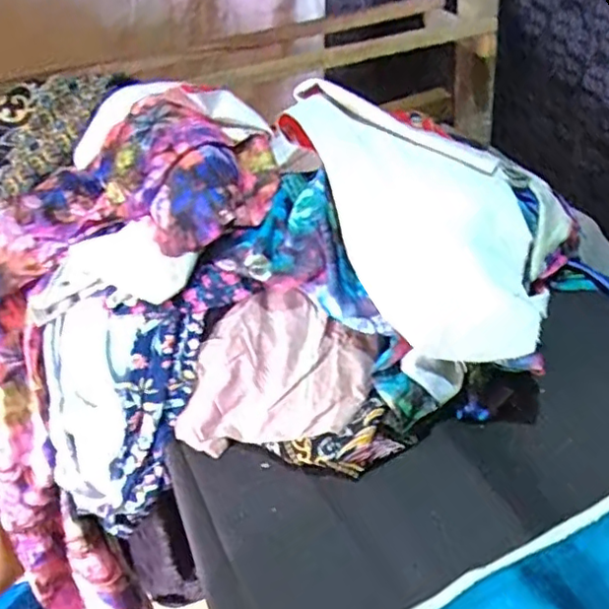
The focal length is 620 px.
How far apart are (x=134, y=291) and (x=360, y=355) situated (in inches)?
8.08

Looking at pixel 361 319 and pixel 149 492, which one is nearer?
pixel 361 319

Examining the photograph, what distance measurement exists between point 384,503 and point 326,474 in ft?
0.167

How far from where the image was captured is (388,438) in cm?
51.0

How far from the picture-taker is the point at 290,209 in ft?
1.840

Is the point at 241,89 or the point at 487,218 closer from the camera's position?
the point at 487,218

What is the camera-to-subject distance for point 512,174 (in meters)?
0.636

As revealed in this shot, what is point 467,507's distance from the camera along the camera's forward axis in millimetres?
504

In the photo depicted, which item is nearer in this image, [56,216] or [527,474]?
[527,474]

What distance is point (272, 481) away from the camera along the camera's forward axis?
1.667 ft

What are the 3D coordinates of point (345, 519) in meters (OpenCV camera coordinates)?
(0.032, 0.168, 0.487)

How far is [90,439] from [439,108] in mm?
850

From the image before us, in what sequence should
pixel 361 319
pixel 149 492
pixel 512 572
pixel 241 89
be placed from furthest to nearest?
1. pixel 241 89
2. pixel 149 492
3. pixel 361 319
4. pixel 512 572

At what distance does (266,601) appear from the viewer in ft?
1.471

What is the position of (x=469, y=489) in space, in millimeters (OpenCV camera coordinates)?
(136, 152, 513)

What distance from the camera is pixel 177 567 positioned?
29.34 inches

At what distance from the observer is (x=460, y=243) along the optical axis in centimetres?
57.0

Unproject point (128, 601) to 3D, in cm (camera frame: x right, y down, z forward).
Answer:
(-22.7, 38.4, 80.5)

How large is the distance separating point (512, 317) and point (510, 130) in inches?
25.90

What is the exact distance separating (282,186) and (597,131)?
20.17 inches

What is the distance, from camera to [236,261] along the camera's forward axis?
559 mm

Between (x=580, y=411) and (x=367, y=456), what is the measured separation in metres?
0.217

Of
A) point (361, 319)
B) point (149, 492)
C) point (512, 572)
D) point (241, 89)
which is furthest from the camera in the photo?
point (241, 89)
